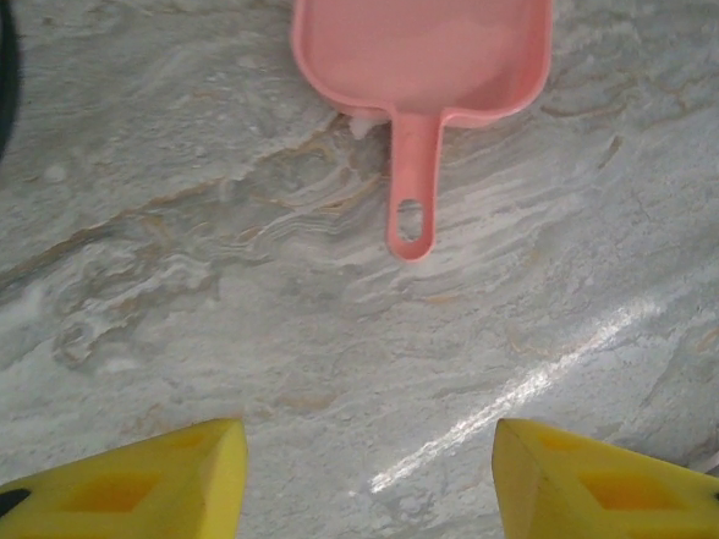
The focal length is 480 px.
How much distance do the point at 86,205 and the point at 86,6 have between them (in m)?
0.113

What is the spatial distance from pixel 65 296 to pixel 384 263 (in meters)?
0.185

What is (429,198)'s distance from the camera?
0.798ft

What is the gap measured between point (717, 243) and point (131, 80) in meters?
0.362

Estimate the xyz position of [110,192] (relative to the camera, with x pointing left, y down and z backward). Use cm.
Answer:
(14.3, -4.4, -27.4)

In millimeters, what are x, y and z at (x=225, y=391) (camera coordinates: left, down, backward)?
(78, 72, -281)

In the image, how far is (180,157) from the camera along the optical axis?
0.902 ft

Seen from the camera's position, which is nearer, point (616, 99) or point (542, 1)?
point (542, 1)

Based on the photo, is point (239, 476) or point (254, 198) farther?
point (254, 198)

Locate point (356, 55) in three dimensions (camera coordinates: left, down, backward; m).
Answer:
(0.002, -0.124, -0.276)

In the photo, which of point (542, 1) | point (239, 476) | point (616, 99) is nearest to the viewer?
point (239, 476)

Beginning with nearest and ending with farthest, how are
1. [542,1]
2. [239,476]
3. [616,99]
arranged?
[239,476] → [542,1] → [616,99]

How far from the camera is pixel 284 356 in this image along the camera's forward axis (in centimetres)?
28.2

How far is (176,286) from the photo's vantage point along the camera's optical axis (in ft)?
0.912

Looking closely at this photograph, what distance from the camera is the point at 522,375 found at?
288mm

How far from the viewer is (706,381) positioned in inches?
11.54

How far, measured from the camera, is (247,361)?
281 millimetres

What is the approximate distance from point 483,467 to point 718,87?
271 mm

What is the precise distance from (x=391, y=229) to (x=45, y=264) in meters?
0.200

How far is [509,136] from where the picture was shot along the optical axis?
11.11 inches

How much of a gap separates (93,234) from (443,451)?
0.242 m

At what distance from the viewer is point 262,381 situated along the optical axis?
28.2 centimetres
